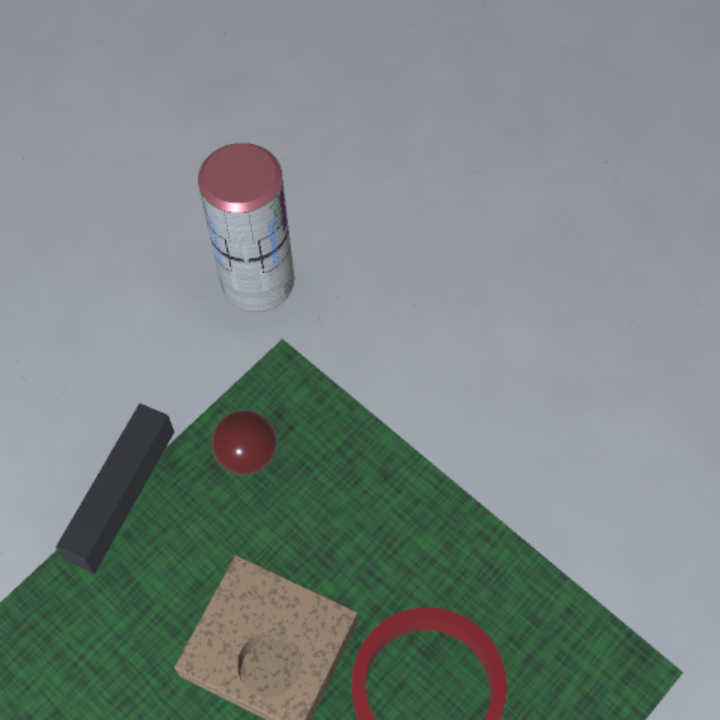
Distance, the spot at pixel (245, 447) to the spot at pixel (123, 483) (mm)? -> 81
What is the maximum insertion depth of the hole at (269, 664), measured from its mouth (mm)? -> 20
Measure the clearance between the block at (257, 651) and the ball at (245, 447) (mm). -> 56
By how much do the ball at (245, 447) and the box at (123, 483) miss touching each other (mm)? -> 31
